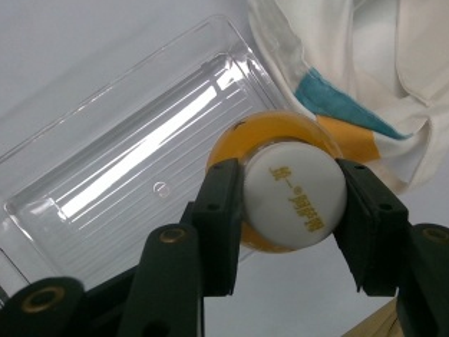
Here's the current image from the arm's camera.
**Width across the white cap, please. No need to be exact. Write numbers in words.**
One inch.

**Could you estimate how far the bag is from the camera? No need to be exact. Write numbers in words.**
Twelve inches.

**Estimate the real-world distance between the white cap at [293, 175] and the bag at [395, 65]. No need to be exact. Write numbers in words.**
Ten inches.

